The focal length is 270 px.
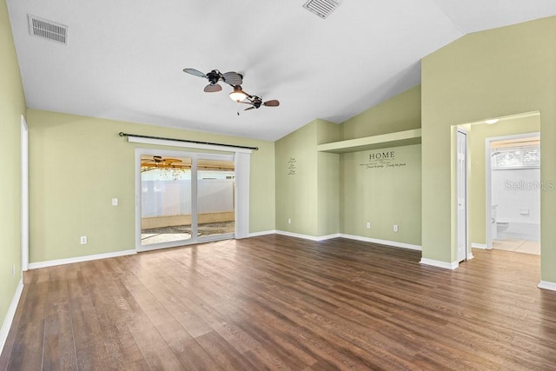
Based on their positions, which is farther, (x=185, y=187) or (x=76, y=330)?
(x=185, y=187)

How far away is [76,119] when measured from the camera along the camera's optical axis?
4832 millimetres

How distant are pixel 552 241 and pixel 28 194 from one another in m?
7.56

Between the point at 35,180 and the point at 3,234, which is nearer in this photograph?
the point at 3,234

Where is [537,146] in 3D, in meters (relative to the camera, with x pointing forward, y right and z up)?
(6.81, 6.51, 0.98)

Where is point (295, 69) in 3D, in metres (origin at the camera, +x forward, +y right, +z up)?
(4.39, 0.29, 1.88)

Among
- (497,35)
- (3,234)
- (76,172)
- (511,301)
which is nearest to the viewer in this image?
(3,234)

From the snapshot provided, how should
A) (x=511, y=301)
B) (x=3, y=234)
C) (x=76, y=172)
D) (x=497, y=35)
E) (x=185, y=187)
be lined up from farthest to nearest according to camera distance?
(x=185, y=187) → (x=76, y=172) → (x=497, y=35) → (x=511, y=301) → (x=3, y=234)

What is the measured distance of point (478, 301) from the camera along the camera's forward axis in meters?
3.06

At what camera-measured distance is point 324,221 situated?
6.66 meters

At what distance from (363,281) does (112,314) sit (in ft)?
9.95

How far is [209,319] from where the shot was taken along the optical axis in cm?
269

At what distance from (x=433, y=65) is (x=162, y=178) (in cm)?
553

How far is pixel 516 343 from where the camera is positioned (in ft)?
7.39

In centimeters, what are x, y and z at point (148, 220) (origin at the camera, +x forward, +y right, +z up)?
(573, -273, -73)

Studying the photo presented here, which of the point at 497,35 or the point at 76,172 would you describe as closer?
the point at 497,35

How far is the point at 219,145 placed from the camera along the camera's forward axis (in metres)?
6.54

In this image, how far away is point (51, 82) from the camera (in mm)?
3883

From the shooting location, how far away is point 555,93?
3.40 metres

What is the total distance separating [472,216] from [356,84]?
3.67 m

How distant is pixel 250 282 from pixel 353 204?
391 centimetres

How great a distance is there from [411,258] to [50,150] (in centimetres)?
654

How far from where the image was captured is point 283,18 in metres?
3.29
